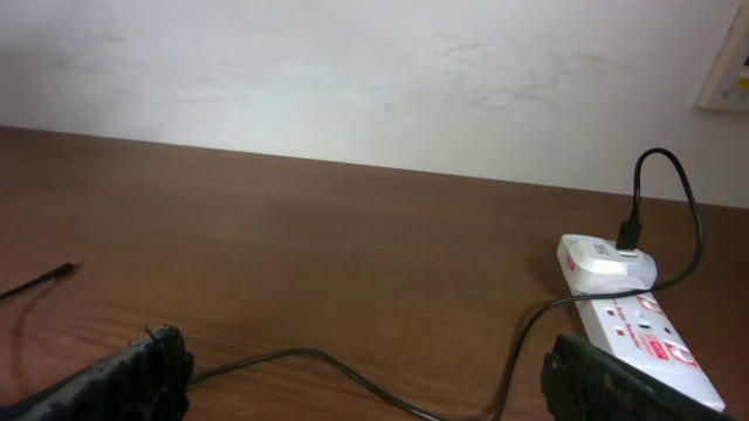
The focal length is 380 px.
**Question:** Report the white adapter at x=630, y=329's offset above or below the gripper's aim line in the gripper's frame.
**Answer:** down 141 millimetres

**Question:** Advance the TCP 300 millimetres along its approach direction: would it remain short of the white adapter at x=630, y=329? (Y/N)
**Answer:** N

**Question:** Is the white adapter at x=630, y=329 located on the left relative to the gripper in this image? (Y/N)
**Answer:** N

